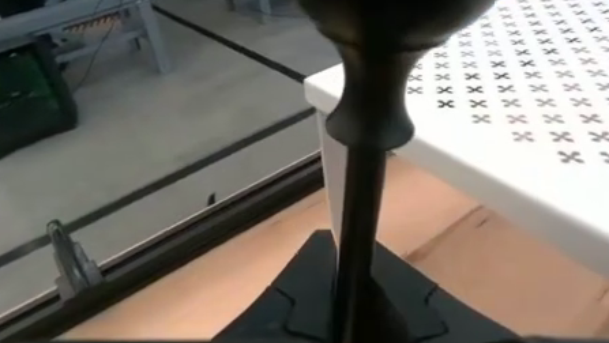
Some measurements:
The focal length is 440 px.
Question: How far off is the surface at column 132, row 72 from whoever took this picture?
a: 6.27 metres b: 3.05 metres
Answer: b

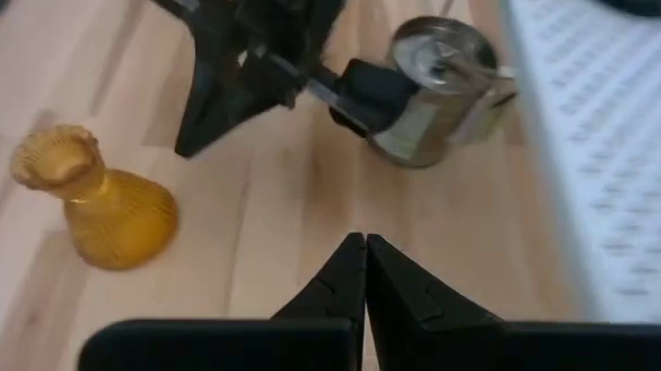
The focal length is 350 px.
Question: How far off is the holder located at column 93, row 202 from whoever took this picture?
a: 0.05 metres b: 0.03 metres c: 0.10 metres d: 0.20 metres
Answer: d

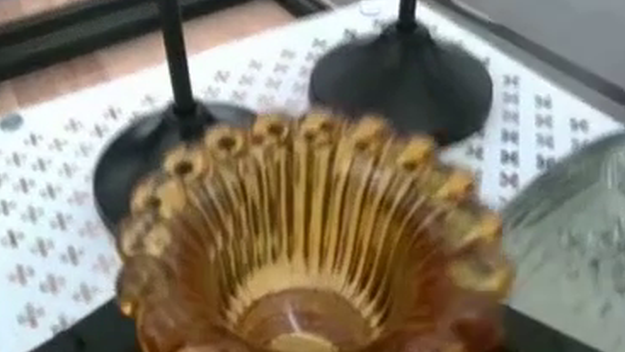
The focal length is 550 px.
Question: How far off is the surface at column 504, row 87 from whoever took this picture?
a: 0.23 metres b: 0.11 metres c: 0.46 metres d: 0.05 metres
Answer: a

